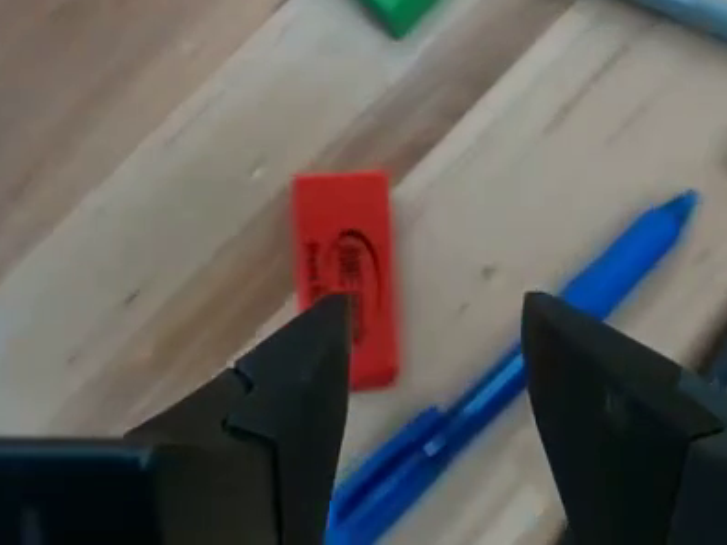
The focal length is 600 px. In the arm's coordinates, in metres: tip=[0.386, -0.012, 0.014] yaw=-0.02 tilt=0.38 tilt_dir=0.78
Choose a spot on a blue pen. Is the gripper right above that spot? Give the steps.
Blue pen: at (394, 477)
Spot straight below the gripper: (403, 293)
Gap right in the picture ≈ -0.003 m
Gap up in the picture ≈ -0.042 m
Picture right, in the arm's axes = (cos(yaw), sin(yaw)) = (cos(-0.02), sin(-0.02)) = (1.000, -0.020)
Picture up, in the arm's axes = (-sin(yaw), cos(yaw)) = (0.020, 1.000)
Move = gap right × picture right + gap up × picture up = -0.003 × (1.000, -0.020) + (-0.042) × (0.020, 1.000) = (-0.004, -0.042) m
Goal = tip + move = (0.386, -0.012) + (-0.004, -0.042) = (0.382, -0.054) m
Length of the move = √((-0.004)² + (-0.042)²) = 0.042 m
Lined up (within 0.02 m)? 0.042 ≥ 0.02, so no
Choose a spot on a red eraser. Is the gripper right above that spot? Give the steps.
Red eraser: at (345, 266)
Spot straight below the gripper: (403, 293)
Gap right in the picture ≈ -0.014 m
Gap up in the picture ≈ 0.007 m
Picture right, in the arm's axes = (cos(yaw), sin(yaw)) = (cos(-0.02), sin(-0.02)) = (1.000, -0.020)
Picture up, in the arm's axes = (-sin(yaw), cos(yaw)) = (0.020, 1.000)
Move = gap right × picture right + gap up × picture up = -0.014 × (1.000, -0.020) + 0.007 × (0.020, 1.000) = (-0.014, 0.007) m
Goal = tip + move = (0.386, -0.012) + (-0.014, 0.007) = (0.372, -0.005) m
Length of the move = √((-0.014)² + 0.007²) = 0.016 m
Lined up (within 0.02 m)? 0.016 < 0.02, so yes
